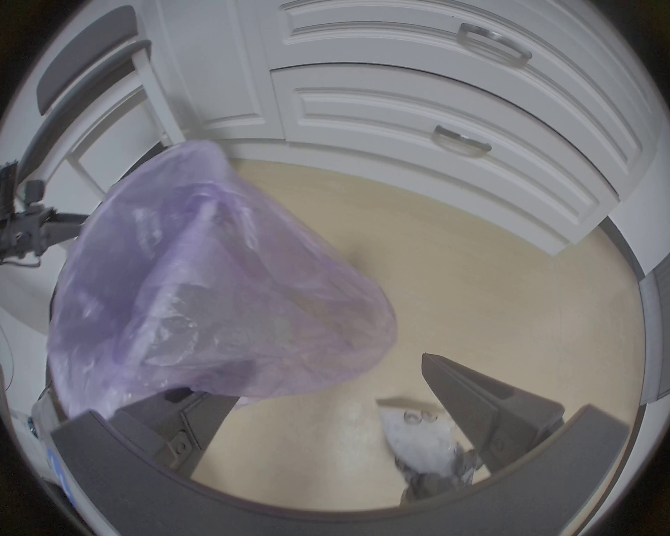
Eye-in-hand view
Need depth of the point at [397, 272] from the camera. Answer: About 316 mm
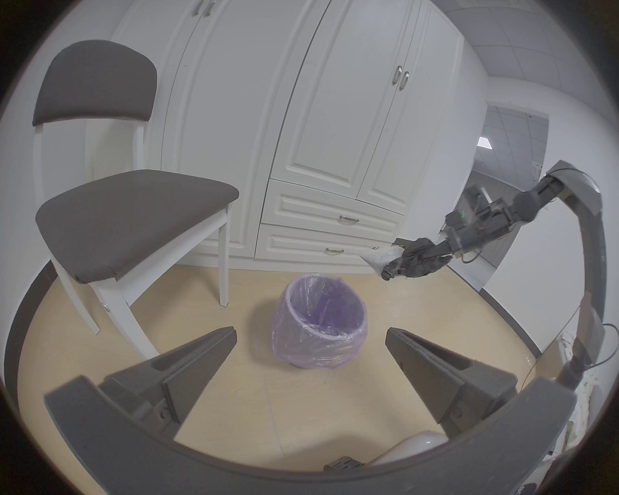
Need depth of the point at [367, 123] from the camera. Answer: About 557 mm
